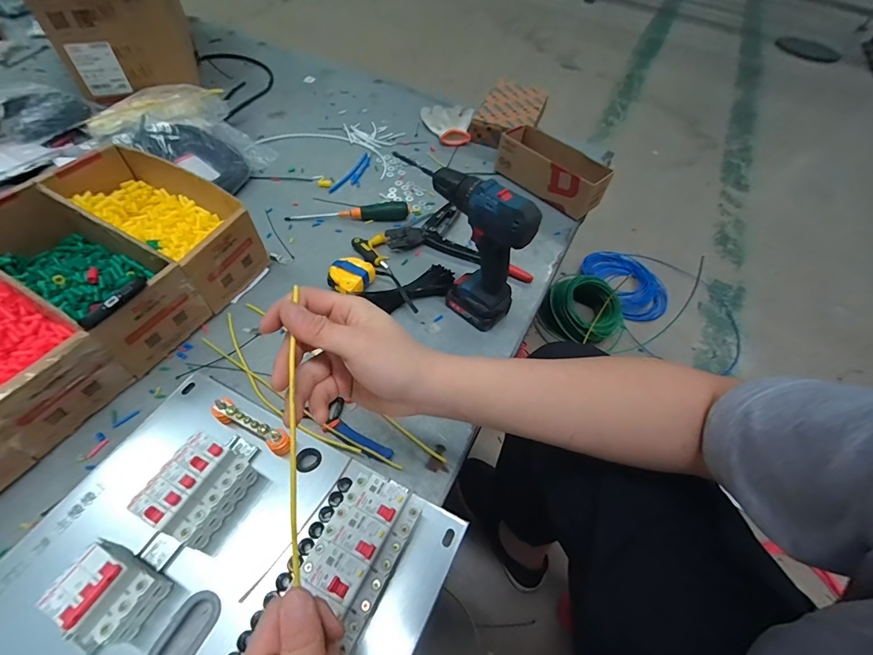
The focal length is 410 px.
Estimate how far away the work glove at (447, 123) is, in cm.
98.3
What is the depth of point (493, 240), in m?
0.564
